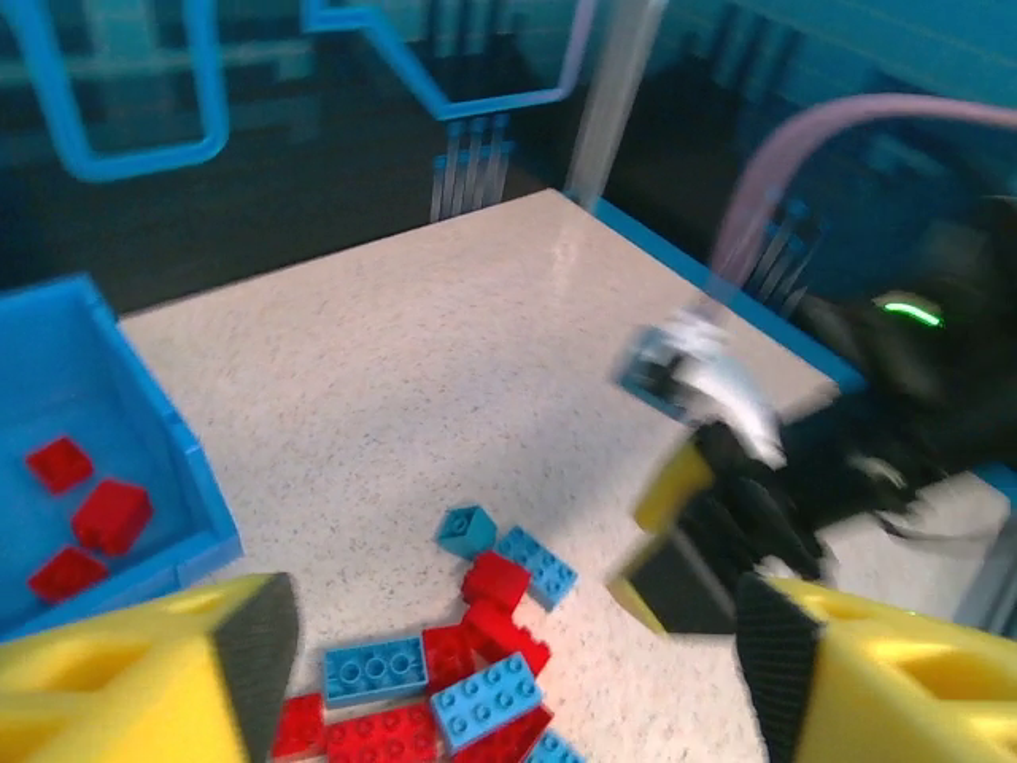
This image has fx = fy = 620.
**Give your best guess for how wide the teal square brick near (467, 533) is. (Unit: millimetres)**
~46 millimetres

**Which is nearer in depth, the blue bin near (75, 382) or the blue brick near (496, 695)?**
The blue brick

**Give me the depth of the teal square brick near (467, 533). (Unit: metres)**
~0.47 metres

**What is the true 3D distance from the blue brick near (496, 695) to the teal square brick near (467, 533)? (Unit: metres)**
~0.12 metres

